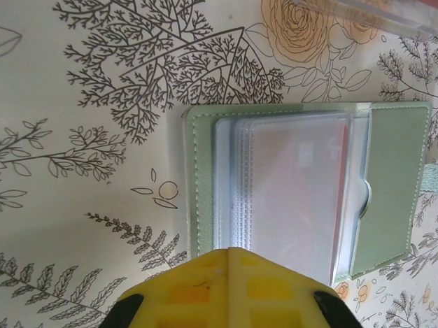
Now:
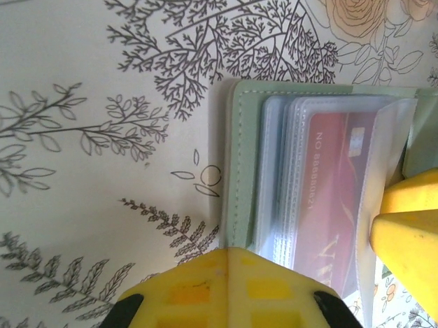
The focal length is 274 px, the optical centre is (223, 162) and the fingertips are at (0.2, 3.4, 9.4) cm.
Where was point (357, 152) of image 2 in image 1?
[308, 163]
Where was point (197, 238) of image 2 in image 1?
[159, 246]
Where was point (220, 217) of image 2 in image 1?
[179, 226]
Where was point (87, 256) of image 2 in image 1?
[58, 263]
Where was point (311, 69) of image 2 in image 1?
[258, 93]
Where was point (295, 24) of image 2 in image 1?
[239, 55]
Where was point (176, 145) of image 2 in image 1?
[134, 166]
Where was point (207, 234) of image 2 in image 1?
[168, 242]
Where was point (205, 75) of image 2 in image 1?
[157, 105]
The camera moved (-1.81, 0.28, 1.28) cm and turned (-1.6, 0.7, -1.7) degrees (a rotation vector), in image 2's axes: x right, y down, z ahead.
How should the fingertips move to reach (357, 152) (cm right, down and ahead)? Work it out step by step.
Match in image 1: (308, 163)
Lens distortion: small
Without the rotation = (308, 163) rotated by (1.6, -0.7, 1.7) degrees = (304, 158)
Disparity in x = 304 - 357 = -53 px
Pixels from centre = 304 - 223 = 81 px
Depth = (focal length × move right - pixels from centre × move ahead) / disparity = (274 × (-1.81) - 81 × 1.28) / (-53) = (-495.94 - 103.68) / (-53) = -599.62 / (-53) = 11.3 cm
Right of the camera = (x - centre x) × depth / focal length = (357 - 223) × 11.3 / 274 = 5.5 cm
Down from the camera = (y - centre y) × depth / focal length = (152 - 162) × 11.3 / 274 = -0.4 cm
From the fingertips = (right, down, depth) - fingertips = (5.5, -0.4, 11.3) - (0.2, 3.4, 9.4) = (5.3, -3.8, 1.9) cm
Between the fingers? no
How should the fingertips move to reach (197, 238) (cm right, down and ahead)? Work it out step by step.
Match in image 1: (159, 246)
Lens distortion: small
Without the rotation = (159, 246) rotated by (1.6, -0.7, 1.7) degrees = (154, 236)
Disparity in x = 154 - 197 = -43 px
Pixels from centre = 154 - 223 = -69 px
Depth = (focal length × move right - pixels from centre × move ahead) / disparity = (274 × (-1.81) - (-69) × 1.28) / (-43) = (-495.94 - (-88.32)) / (-43) = -407.62 / (-43) = 9.5 cm
Right of the camera = (x - centre x) × depth / focal length = (197 - 223) × 9.5 / 274 = -0.9 cm
Down from the camera = (y - centre y) × depth / focal length = (238 - 162) × 9.5 / 274 = 2.6 cm
From the fingertips = (right, down, depth) - fingertips = (-0.9, 2.6, 9.5) - (0.2, 3.4, 9.4) = (-1.1, -0.8, 0.1) cm
Between the fingers? yes
